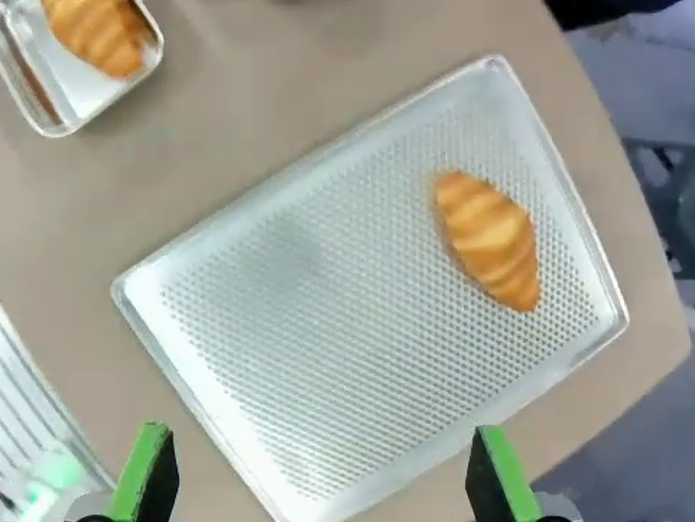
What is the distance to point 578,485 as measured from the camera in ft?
4.981

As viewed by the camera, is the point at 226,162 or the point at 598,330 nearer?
the point at 226,162

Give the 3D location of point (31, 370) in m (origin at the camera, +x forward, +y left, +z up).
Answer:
(0.554, 0.389, -0.132)

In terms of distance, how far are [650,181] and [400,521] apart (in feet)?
4.398

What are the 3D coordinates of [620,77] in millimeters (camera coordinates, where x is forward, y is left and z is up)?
(1407, -846, 574)

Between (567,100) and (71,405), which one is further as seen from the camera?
(567,100)

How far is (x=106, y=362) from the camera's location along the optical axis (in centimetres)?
43.3

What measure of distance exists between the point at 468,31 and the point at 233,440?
0.437 metres

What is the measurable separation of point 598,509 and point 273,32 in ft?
5.943

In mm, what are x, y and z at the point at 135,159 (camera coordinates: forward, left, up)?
(420, 181, 89)

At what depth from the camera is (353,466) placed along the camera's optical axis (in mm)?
473

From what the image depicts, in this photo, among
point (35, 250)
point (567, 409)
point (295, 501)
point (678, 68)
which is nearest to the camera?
point (35, 250)

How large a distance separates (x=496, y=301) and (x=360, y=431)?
0.574ft

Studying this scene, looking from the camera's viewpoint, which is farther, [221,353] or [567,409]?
[567,409]

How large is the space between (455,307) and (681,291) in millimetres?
1437

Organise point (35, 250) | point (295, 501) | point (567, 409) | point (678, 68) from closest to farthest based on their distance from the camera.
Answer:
point (35, 250) < point (295, 501) < point (567, 409) < point (678, 68)

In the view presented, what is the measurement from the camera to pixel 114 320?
431 millimetres

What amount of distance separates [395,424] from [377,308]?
11.3cm

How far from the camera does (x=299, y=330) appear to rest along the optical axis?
453 millimetres

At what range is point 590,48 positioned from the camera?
4.548ft

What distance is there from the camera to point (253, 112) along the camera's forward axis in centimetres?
43.1

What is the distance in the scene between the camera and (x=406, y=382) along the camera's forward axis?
471mm

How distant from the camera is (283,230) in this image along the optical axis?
1.452ft
